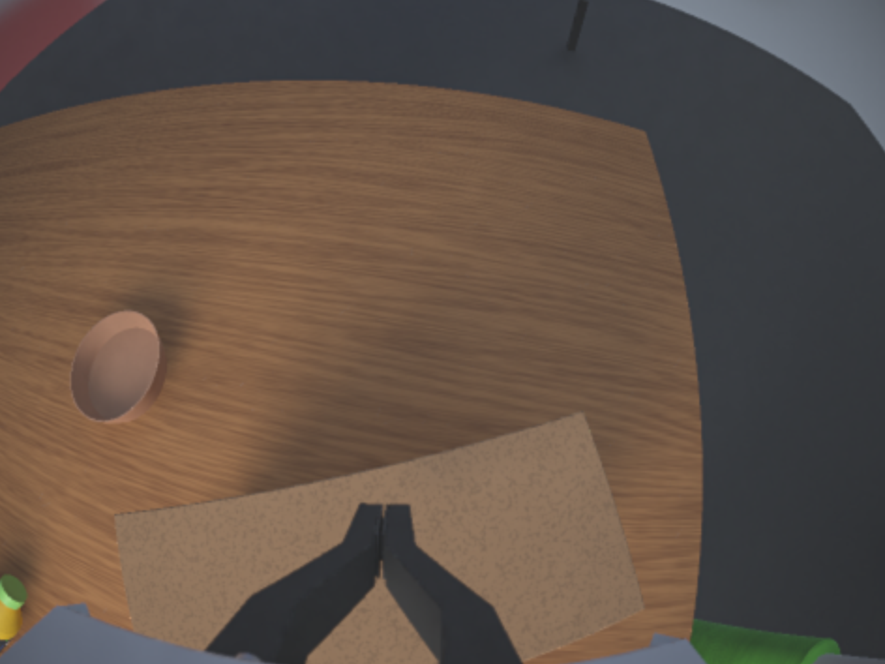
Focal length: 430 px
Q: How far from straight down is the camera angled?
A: 27 deg
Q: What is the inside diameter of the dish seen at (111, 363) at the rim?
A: 4 in
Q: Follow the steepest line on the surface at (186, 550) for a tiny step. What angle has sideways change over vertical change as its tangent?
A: 90 deg
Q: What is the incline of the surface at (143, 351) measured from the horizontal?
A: 0 deg
